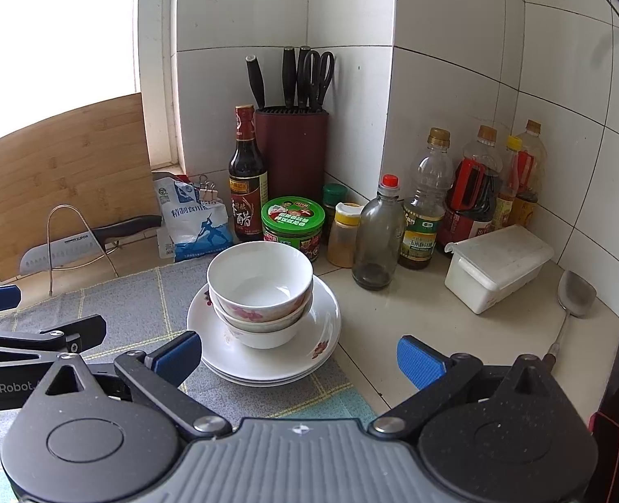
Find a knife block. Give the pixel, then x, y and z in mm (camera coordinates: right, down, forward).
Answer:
[294,148], at (-26, -182, 515)

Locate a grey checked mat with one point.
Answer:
(106,295)

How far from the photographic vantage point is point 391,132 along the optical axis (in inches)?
16.45

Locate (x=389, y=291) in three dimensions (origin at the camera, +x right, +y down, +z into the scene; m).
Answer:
(0.125, 0.062, 0.464)

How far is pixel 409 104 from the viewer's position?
403 mm

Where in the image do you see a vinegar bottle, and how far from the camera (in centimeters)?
(247, 176), 49.7 centimeters

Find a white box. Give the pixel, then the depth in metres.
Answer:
(496, 266), 0.393 metres

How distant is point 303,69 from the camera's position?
48.9 cm

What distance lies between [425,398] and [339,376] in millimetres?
281

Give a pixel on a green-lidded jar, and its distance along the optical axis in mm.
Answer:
(292, 226), 466 mm

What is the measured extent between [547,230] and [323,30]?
25.38 inches

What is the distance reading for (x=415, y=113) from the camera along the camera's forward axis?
1.360 ft

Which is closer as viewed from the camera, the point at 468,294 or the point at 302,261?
the point at 302,261

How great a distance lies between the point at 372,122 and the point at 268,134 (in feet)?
0.591

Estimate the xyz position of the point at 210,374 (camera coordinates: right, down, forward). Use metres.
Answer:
(-0.114, 0.142, 0.319)

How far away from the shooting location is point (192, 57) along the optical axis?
443 mm

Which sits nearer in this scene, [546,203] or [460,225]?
[460,225]

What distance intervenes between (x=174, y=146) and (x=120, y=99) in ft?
0.637

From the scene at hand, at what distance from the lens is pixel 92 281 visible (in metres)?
0.443

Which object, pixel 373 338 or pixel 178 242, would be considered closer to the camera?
pixel 373 338

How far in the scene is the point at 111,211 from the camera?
453 millimetres

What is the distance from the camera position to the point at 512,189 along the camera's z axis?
475mm
